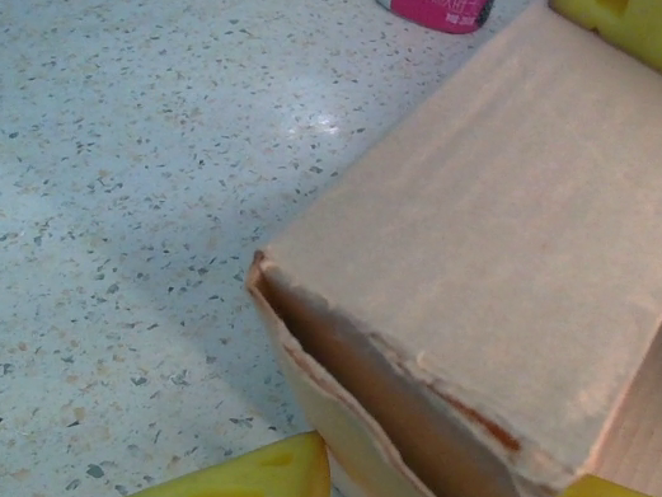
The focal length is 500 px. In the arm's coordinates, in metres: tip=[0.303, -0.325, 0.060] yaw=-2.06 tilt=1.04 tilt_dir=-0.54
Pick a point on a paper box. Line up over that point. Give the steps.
Paper box: at (513, 231)
Going straight down, the gripper lands at: (392, 463)
Offset right in the image ≈ 0.011 m
Offset up in the image ≈ 0.016 m
Image right, in the arm's axes = (cos(yaw), sin(yaw)) = (cos(-2.06), sin(-2.06)) = (-0.470, -0.883)
Image up, in the arm's axes = (-sin(yaw), cos(yaw)) = (0.883, -0.470)
Move = offset right × image right + offset up × image up = 0.011 × (-0.470, -0.883) + 0.016 × (0.883, -0.470) = (0.009, -0.017) m
Goal = tip + move = (0.303, -0.325) + (0.009, -0.017) = (0.312, -0.342) m
Length of the move = √(0.009² + (-0.017)²) = 0.019 m
Lined up to begin with (within 0.02 m)? 0.019 < 0.02, so yes
